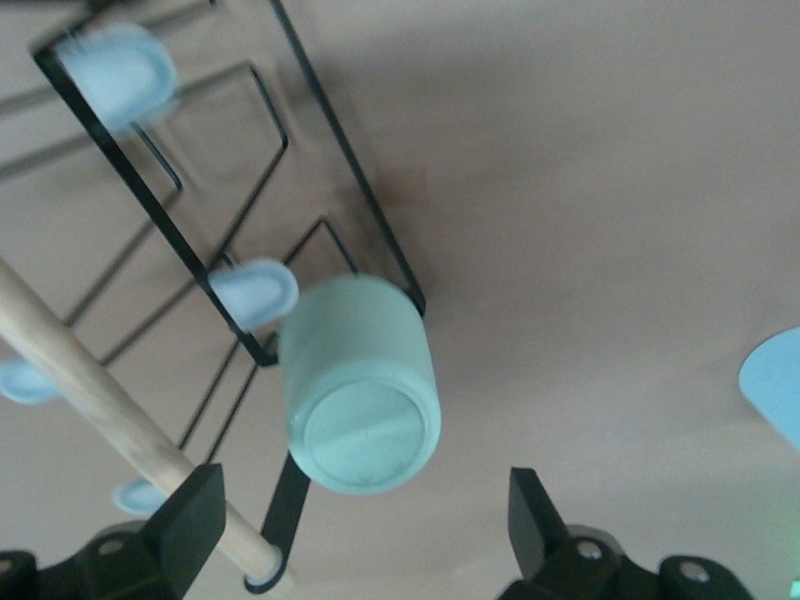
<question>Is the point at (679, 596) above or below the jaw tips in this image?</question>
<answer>In the image, the point at (679, 596) is below the jaw tips.</answer>
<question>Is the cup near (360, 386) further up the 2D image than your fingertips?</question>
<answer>Yes.</answer>
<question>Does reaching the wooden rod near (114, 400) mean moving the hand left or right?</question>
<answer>Pretty sure it's left.</answer>
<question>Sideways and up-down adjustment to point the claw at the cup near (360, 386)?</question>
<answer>Roughly 0.6 cm left and 2.1 cm up.</answer>
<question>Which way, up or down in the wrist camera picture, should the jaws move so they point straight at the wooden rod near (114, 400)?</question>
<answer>Up from the camera's view.</answer>
